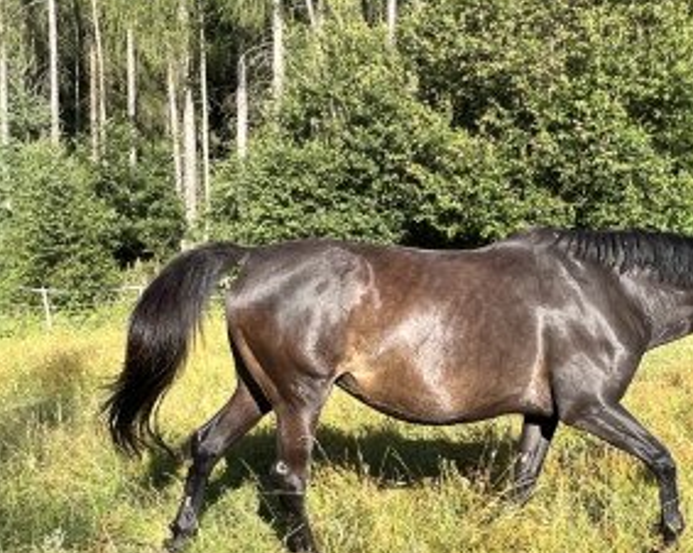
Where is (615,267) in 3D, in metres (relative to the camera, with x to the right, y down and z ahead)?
(1.61, -0.04, 5.03)

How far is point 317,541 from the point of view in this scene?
14.5 ft

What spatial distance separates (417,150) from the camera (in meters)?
21.1

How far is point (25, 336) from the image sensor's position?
17585mm

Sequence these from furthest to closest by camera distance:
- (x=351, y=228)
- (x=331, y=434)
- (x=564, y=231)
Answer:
(x=351, y=228) > (x=331, y=434) > (x=564, y=231)

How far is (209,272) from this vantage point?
4.95 m

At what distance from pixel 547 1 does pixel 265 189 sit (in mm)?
8332

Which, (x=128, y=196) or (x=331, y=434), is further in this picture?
(x=128, y=196)

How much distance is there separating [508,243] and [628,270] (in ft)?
2.41

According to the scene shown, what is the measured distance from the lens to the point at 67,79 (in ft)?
140

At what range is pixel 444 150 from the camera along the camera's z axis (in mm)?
20369

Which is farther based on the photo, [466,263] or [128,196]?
[128,196]

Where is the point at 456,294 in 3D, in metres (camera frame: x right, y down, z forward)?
(0.63, 0.11, 4.81)

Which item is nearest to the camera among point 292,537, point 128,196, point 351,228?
point 292,537

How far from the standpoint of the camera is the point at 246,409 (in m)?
5.04

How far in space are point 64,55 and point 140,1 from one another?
12.8 metres

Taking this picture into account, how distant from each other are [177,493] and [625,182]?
53.6ft

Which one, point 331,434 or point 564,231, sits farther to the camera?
point 331,434

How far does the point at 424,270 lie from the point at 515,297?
543mm

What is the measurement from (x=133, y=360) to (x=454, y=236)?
16301 millimetres

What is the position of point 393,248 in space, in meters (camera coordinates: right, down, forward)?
(0.28, -0.15, 5.07)

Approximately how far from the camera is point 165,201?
3064 cm

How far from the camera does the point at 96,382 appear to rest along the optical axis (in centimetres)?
1018
